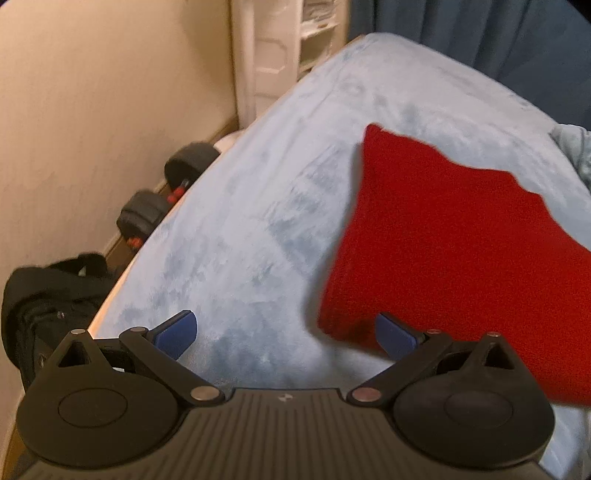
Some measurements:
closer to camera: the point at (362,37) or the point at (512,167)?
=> the point at (512,167)
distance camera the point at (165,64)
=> Maybe 0.573 m.
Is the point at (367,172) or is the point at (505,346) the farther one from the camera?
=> The farther one is the point at (367,172).
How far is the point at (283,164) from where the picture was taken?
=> Roughly 0.318 m.
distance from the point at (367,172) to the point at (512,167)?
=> Best guess: 0.398 m.
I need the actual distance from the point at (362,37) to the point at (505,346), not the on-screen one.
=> Roughly 1.119 m.
